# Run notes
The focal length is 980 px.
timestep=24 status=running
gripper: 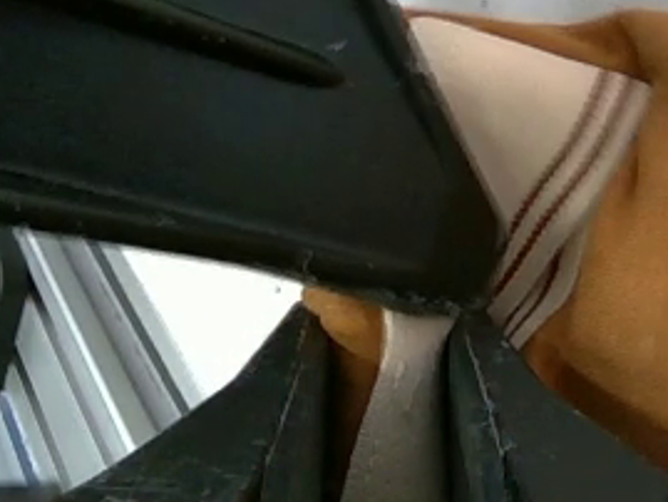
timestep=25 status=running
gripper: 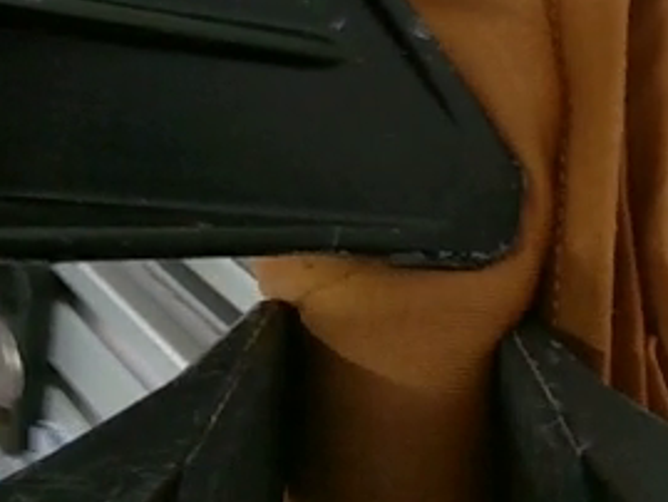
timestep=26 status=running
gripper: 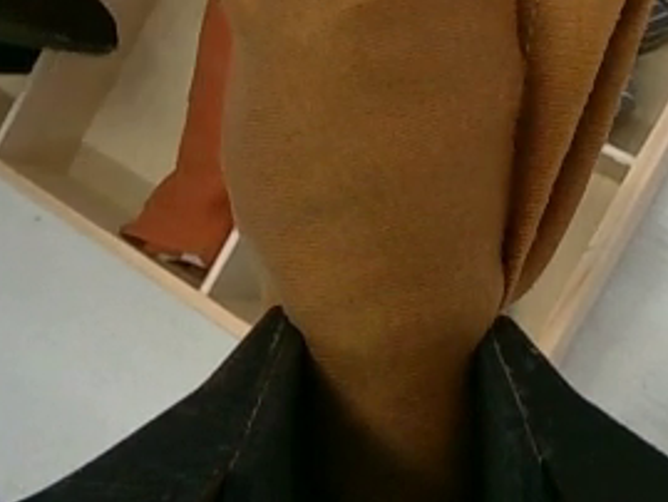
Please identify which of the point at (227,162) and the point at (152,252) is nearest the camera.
the point at (227,162)

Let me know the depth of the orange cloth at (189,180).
356 millimetres

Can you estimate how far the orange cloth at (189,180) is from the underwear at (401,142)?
244 millimetres

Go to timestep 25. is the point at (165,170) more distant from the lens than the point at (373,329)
no

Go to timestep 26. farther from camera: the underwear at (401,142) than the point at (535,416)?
yes

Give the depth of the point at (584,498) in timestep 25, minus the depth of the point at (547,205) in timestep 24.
-62 millimetres

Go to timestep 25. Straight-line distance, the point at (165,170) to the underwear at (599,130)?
58 millimetres

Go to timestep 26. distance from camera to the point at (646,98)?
328 millimetres

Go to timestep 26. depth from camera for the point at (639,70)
329 millimetres

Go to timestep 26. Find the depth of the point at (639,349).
337 millimetres

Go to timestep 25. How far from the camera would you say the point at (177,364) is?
244 millimetres

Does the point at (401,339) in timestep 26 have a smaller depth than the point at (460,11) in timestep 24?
yes

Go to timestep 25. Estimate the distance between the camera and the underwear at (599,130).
129 millimetres

